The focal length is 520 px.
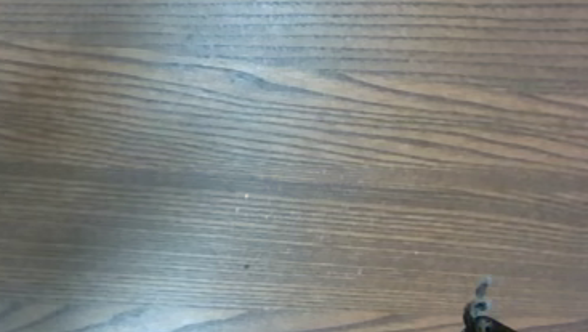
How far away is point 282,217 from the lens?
13.74 inches

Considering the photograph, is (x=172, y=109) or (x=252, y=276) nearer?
(x=172, y=109)

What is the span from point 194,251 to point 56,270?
0.289 ft

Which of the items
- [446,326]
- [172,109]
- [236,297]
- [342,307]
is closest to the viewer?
[172,109]

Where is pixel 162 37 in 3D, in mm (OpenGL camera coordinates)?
(-79, 77, -305)

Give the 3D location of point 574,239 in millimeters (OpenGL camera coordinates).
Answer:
(203, -54, -418)

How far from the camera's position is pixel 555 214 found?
409mm

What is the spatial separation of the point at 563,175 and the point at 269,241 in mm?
218

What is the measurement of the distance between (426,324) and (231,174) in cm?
18.4

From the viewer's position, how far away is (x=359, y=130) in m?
0.353

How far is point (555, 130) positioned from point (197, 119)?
25.2 centimetres

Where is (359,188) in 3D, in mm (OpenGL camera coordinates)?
(42, -15, -361)

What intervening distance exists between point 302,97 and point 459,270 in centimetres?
17.2

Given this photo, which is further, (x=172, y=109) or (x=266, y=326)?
(x=266, y=326)

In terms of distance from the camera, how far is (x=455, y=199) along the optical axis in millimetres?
383

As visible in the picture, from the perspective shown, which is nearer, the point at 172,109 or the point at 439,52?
the point at 172,109

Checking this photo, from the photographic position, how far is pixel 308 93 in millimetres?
338

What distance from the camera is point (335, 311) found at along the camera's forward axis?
373 mm

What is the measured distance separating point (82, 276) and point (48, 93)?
11.7 centimetres

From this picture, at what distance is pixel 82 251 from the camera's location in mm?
314

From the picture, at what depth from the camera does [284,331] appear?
36.5cm

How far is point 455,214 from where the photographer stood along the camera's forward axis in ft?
1.265

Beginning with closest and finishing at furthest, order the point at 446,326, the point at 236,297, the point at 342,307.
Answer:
the point at 236,297, the point at 342,307, the point at 446,326
